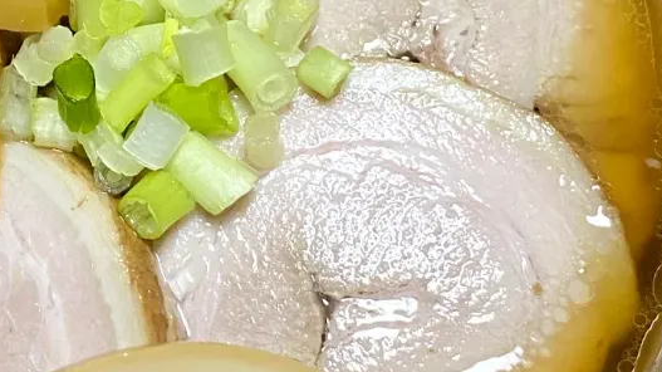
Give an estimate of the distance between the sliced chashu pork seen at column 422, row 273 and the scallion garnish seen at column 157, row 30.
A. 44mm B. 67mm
A
